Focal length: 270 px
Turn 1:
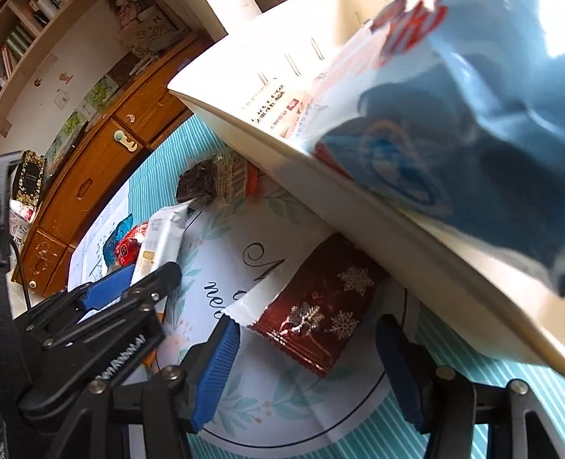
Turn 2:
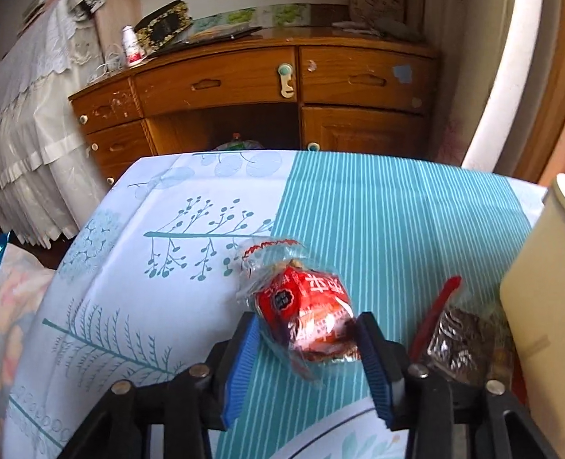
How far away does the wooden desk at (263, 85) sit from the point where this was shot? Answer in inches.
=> Its depth is about 24.3 inches.
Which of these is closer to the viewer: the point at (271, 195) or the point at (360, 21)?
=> It looks like the point at (271, 195) is nearer.
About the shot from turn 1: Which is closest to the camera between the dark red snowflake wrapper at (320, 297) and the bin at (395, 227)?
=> The bin.
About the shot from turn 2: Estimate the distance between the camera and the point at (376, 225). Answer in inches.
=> That's 7.4 inches.
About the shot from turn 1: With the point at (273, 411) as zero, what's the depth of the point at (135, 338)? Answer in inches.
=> -0.9 inches, approximately.
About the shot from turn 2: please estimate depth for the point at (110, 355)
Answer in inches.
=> Close to 5.4 inches.
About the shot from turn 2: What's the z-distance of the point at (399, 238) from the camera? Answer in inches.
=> Looks like 7.0 inches.
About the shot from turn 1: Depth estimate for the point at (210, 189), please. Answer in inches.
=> That's 8.6 inches.
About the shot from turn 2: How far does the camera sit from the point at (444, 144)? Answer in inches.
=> It's about 19.8 inches away.
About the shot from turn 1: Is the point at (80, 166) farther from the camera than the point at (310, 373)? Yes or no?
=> Yes.
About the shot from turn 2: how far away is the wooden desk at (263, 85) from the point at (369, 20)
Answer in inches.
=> About 20.4 inches.
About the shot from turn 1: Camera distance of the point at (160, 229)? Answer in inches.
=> Close to 7.0 inches.
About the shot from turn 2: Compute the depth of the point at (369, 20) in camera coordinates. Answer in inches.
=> The camera is 28.0 inches from the point at (369, 20).
